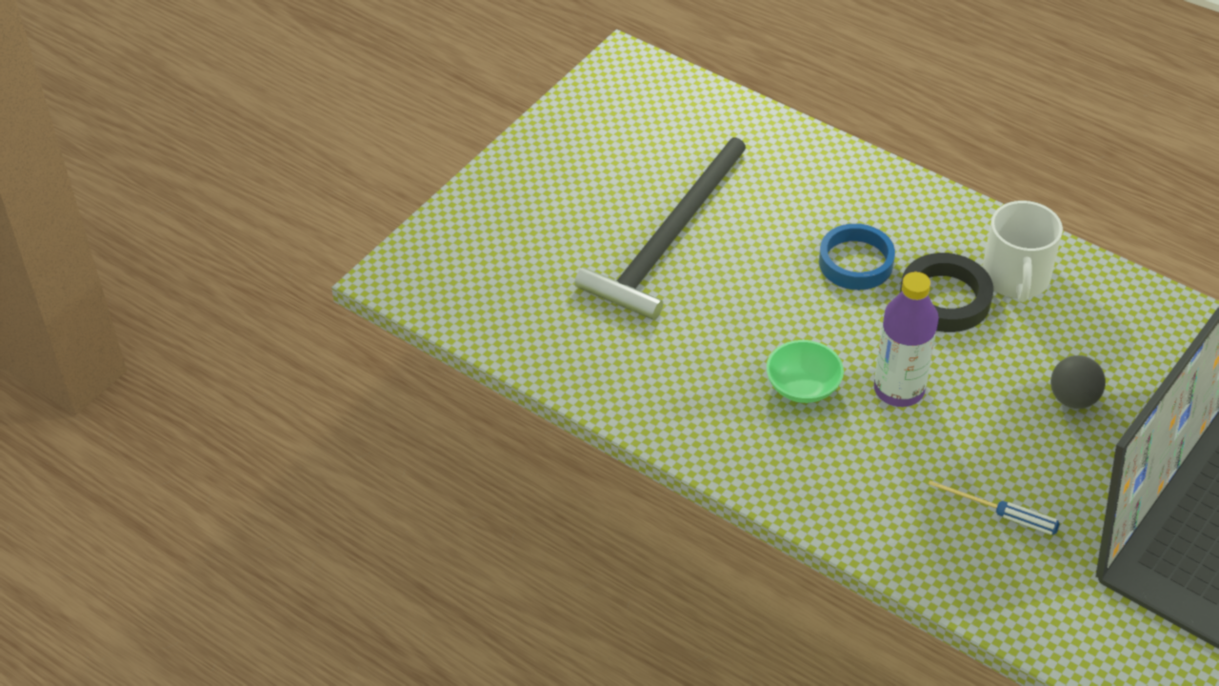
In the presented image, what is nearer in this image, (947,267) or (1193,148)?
(947,267)

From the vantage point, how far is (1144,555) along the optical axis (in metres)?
2.075

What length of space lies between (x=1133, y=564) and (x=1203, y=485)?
14.3 centimetres

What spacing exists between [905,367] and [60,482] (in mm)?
1431

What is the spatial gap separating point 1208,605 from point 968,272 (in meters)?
0.520

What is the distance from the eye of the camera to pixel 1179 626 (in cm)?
202.6

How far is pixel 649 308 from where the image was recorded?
230.9 centimetres

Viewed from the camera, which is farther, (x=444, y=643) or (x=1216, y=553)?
(x=444, y=643)

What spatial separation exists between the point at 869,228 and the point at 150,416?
1267 millimetres

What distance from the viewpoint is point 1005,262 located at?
2312 mm

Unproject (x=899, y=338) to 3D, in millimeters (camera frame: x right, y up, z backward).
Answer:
(326, 5, -2149)

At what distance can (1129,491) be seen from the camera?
200.1 centimetres

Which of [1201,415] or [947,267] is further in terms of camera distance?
[947,267]

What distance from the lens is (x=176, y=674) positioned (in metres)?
2.730

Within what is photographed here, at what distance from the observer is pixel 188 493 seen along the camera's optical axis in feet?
9.658

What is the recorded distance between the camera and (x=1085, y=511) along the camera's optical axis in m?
2.132

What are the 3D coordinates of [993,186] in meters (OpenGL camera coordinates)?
(0.679, 0.277, -3.380)
